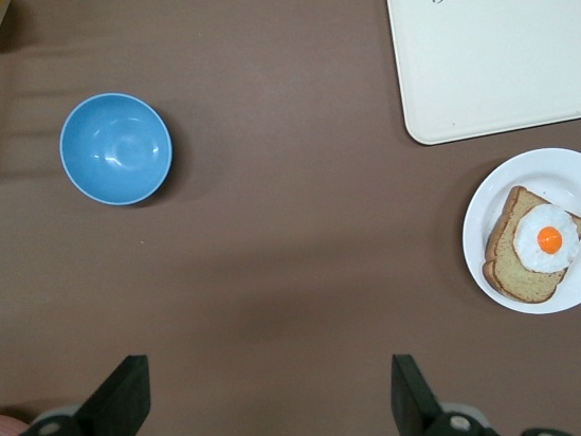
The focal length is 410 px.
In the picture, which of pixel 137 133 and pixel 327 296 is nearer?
pixel 137 133

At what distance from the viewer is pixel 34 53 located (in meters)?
0.529

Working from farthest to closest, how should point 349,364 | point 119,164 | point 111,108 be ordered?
point 349,364
point 119,164
point 111,108

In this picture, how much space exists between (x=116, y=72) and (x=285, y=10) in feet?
0.766

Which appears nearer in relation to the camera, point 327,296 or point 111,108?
point 111,108

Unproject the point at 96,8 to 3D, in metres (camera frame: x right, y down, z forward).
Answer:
(-0.249, -0.269, 0.521)

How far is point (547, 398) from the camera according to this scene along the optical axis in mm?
598

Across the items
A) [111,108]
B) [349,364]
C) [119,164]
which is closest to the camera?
[111,108]

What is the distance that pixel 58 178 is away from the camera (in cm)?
55.1

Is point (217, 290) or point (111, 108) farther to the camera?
point (217, 290)

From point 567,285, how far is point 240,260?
1.473 ft

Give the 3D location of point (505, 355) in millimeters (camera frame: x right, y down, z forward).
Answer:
(311, 199, 589)

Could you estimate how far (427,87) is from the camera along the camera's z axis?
534mm

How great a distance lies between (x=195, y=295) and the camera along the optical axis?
1.883 ft

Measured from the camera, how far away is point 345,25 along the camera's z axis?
0.524 meters

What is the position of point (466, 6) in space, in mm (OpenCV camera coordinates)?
(229, -275, 520)

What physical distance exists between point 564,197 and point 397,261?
0.243 meters

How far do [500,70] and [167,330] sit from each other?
1.887 ft

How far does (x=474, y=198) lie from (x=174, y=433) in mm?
537

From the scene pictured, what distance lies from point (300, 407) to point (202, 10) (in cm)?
56.3

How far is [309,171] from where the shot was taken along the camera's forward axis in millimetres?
551

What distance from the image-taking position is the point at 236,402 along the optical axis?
0.597 m

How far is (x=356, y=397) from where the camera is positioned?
0.596 meters
